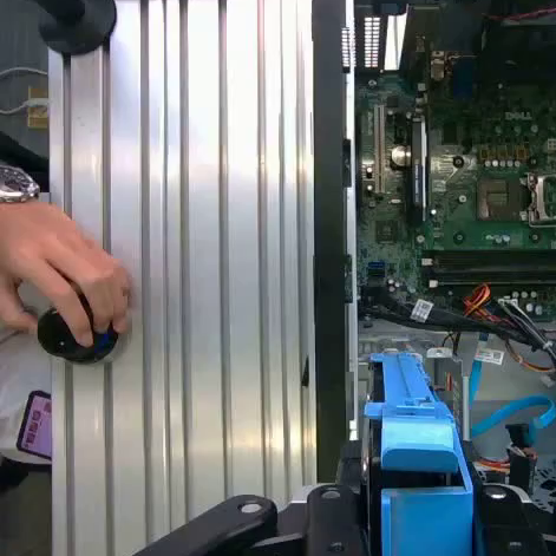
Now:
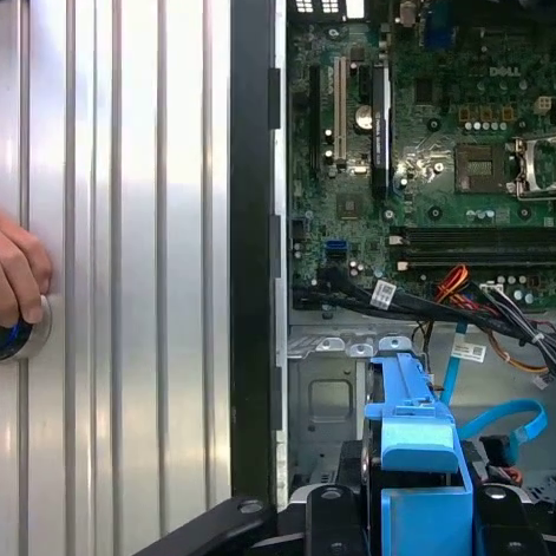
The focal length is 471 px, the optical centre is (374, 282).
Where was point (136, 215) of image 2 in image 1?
[202, 238]
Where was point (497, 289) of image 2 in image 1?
[512, 303]
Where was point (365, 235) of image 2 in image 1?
[400, 257]
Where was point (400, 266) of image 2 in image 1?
[431, 284]
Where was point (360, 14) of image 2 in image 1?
[395, 67]
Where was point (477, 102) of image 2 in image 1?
[495, 142]
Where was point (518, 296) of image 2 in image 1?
[530, 308]
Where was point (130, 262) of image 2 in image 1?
[197, 278]
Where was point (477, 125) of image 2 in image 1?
[495, 163]
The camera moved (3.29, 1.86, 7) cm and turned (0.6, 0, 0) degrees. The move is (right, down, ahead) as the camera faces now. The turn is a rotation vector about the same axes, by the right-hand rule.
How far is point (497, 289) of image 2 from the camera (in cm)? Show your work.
Same point in image 1: (512, 303)
Lens distortion: small
Without the rotation = (512, 303) rotated by (-0.6, 0, 0) degrees = (512, 308)
Shift in y = 308 - 289 = 19 px
Pixels from centre = 308 - 282 = 26 px
Depth = (focal length * move down - pixels from centre * move ahead) / shift = (471 * 1.86 - 26 * 7) / 19 = (876.06 - 182) / 19 = 694.06 / 19 = 36.5 cm
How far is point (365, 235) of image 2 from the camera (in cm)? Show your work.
Same point in image 1: (400, 257)
Lens distortion: small
Without the rotation = (400, 257) rotated by (-0.6, 0, 0) degrees = (400, 262)
Shift in x = 400 - 365 = 35 px
Pixels from centre = 400 - 374 = 26 px
Depth = (focal length * move right - pixels from centre * move ahead) / shift = (471 * 3.29 - 26 * 7) / 35 = (1549.59 - 182) / 35 = 1367.59 / 35 = 39.1 cm
